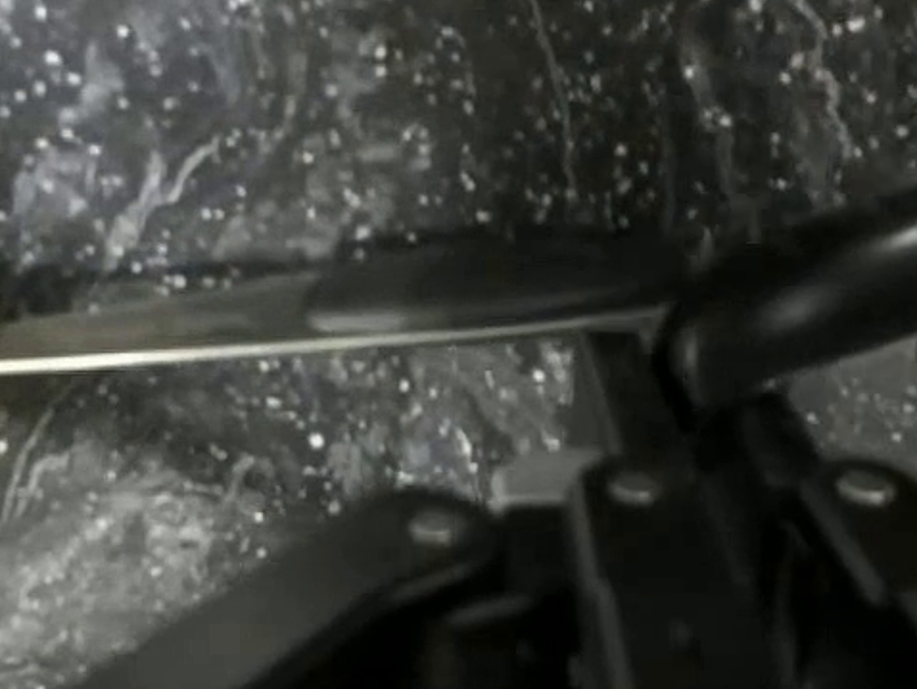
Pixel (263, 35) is 0 centimeters above the countertop.
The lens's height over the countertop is 17 centimeters.
